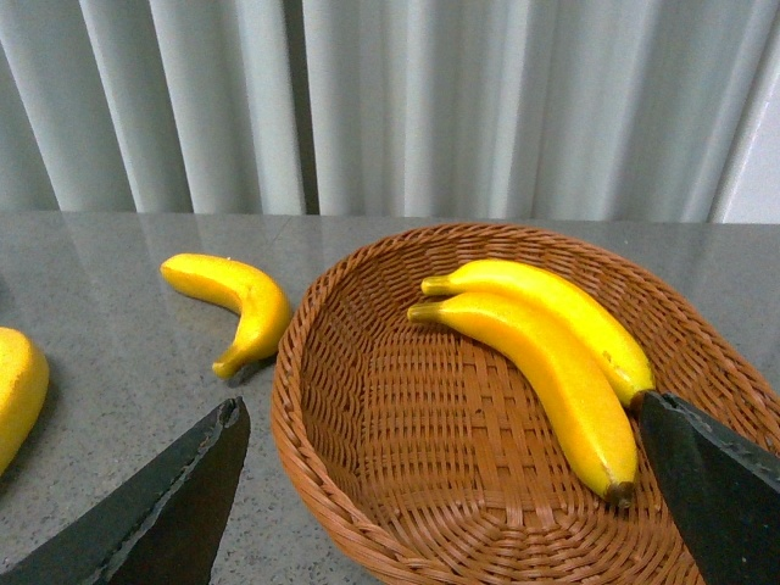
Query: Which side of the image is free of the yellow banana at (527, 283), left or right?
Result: left
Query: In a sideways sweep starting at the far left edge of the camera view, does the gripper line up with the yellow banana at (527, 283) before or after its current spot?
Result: after
